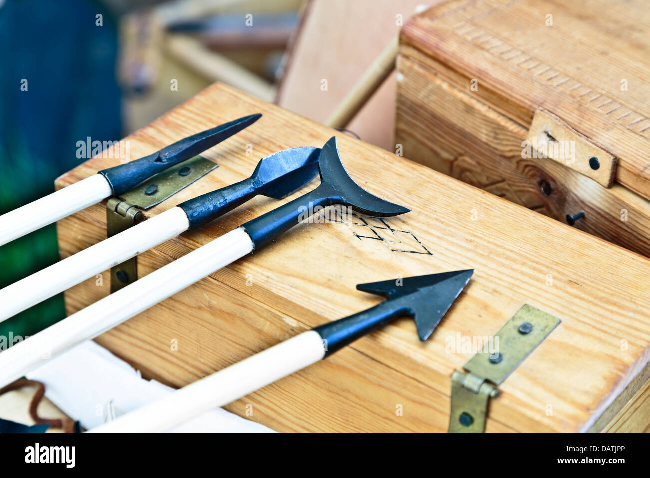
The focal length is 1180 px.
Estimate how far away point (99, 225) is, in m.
0.788
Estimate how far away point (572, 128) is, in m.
0.801
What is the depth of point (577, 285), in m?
0.709
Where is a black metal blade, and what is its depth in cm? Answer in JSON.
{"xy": [171, 156], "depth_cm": 77.8}
